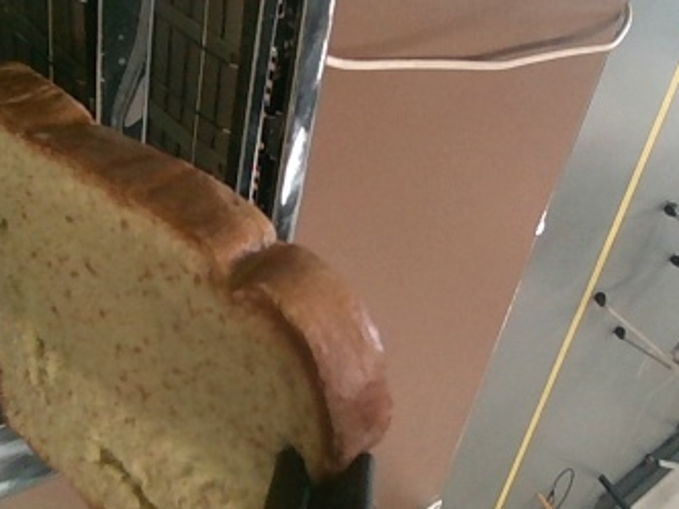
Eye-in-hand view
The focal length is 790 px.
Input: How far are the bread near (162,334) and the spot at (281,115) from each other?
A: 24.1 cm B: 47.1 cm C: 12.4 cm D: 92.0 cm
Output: C
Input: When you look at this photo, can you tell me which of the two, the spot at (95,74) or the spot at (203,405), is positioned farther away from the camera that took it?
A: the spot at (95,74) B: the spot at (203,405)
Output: A
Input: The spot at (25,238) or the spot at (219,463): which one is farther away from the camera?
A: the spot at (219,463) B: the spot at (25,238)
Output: B
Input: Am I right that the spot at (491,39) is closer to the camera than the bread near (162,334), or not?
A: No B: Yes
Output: A
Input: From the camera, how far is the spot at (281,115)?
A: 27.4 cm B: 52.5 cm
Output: A
